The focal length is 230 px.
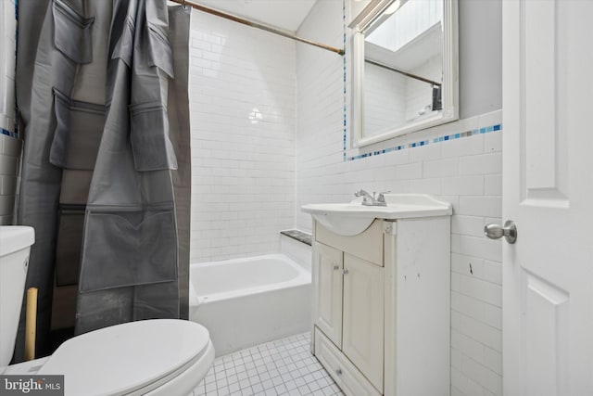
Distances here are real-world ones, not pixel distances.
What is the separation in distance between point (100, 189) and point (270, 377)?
1.24 meters

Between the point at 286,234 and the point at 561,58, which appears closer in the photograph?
the point at 561,58

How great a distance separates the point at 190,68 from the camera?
81.9 inches

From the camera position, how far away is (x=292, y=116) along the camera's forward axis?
2.51m

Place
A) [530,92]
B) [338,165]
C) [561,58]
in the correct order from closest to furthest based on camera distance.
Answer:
[561,58]
[530,92]
[338,165]

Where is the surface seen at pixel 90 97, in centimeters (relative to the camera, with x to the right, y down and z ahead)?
(-94, -46, 107)

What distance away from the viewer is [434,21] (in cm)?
112

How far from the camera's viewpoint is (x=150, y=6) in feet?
3.73

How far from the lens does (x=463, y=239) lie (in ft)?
3.17

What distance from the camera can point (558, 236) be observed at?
0.46 metres

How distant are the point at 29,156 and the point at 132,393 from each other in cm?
96

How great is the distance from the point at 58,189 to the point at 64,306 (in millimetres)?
515

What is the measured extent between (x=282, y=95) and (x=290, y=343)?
7.34ft

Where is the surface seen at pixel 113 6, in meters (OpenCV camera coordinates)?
(-0.86, -0.89, 1.10)

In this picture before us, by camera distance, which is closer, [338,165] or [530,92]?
[530,92]

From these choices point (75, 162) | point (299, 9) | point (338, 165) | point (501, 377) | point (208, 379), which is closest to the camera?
point (501, 377)

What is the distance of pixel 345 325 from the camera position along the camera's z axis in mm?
1135

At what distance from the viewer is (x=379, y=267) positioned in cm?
93

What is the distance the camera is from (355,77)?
1617 millimetres

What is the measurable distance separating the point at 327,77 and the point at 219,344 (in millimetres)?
2101

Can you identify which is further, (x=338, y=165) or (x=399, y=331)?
(x=338, y=165)

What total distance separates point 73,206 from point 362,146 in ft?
5.11

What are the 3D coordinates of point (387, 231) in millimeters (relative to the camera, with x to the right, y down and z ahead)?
(348, 127, 894)
